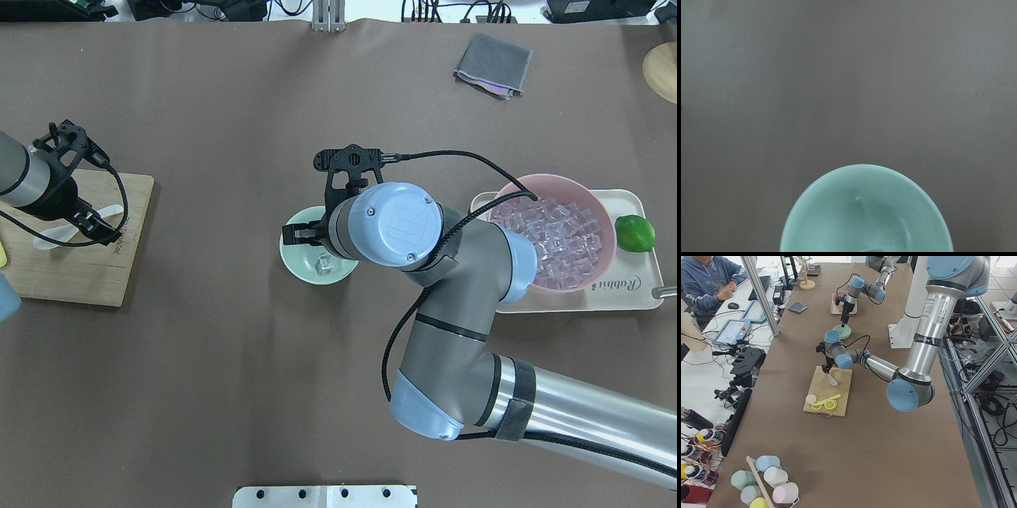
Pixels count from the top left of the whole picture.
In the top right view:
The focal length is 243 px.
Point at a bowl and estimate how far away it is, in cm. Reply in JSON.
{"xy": [839, 210], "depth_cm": 23.4}
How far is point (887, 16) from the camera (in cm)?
33.2
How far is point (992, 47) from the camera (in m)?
0.285
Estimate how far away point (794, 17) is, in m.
0.367
